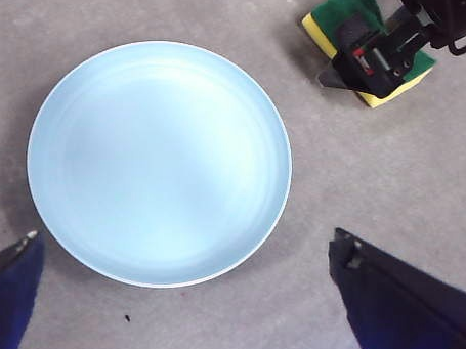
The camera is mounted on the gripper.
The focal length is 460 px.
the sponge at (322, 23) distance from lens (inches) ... 16.4
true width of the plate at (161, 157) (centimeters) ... 20.1
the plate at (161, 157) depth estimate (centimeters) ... 37.6
